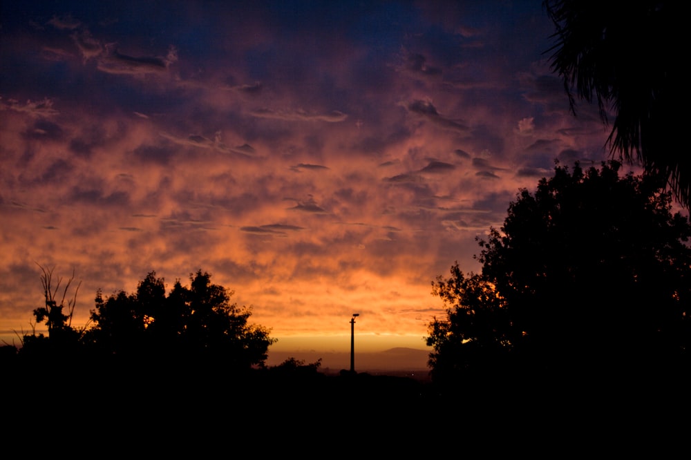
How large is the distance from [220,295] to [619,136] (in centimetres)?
4332

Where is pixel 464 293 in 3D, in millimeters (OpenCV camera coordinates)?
(6122, 3266, 23406)

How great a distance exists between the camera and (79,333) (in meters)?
33.5

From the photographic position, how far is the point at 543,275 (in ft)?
66.9

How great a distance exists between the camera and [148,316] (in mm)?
42469

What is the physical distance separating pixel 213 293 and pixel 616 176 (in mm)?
35612

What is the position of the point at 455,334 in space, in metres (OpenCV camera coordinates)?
(5.56, 5.31, 23.00)

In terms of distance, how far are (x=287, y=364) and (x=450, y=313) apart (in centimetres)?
1146

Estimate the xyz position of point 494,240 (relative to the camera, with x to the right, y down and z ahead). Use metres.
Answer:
(7.55, 0.54, 22.98)

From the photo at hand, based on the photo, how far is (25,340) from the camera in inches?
1089

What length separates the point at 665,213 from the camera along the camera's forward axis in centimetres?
1986

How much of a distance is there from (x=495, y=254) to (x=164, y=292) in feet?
106

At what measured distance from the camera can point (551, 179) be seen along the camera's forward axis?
2164 cm

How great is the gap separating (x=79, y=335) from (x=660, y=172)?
124 feet

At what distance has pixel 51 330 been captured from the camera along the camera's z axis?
25.1 metres

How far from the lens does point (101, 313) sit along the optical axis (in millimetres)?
42219

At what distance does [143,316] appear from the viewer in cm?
4244
